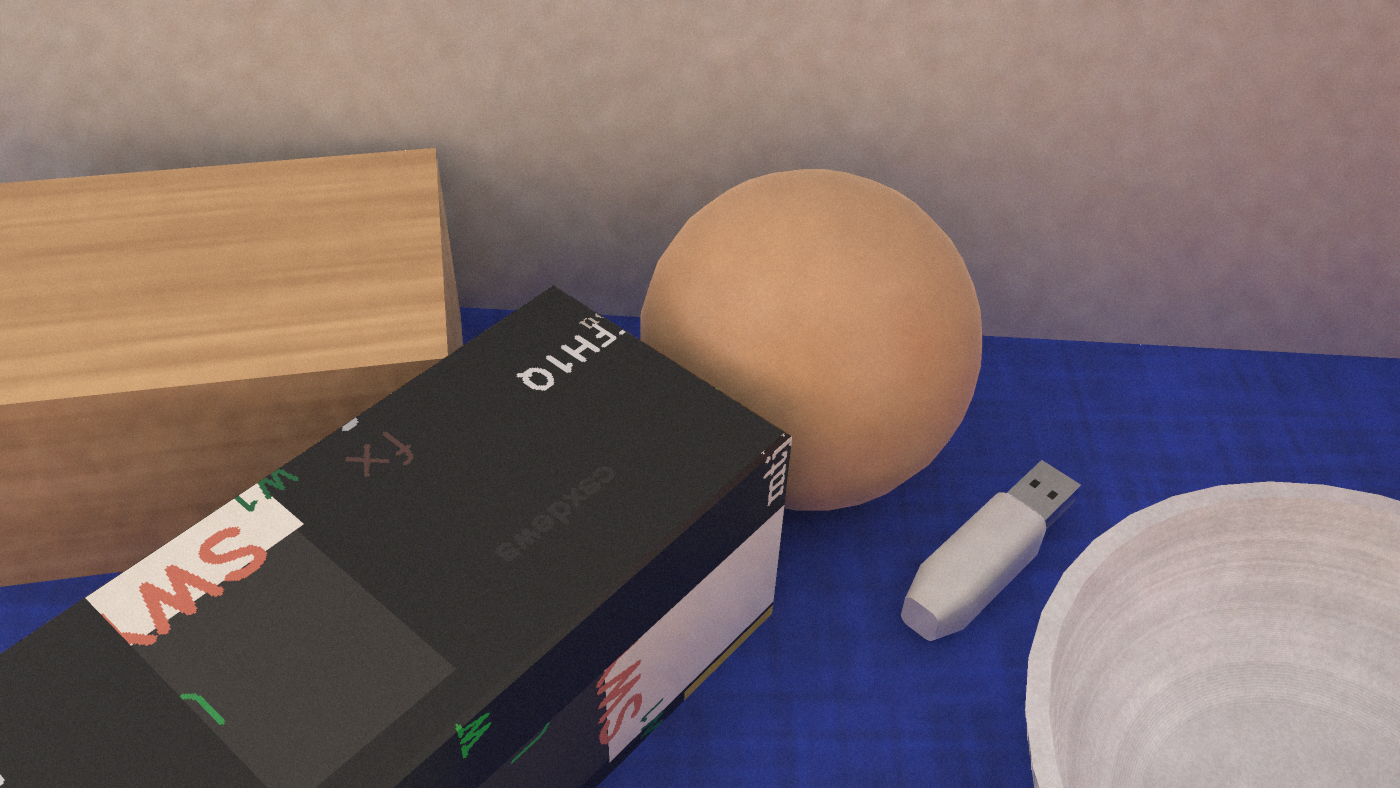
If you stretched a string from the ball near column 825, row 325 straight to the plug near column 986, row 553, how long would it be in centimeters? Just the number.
4.9
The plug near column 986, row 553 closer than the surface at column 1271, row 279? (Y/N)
Y.
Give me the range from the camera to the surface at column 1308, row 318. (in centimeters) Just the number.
24.7
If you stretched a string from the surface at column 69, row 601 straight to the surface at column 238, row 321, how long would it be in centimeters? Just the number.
5.6
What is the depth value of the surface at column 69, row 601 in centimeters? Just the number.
20.5
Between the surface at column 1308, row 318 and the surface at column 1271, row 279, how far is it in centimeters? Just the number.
1.4
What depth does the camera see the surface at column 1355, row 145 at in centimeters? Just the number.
21.8
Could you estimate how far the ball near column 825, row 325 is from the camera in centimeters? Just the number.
18.2
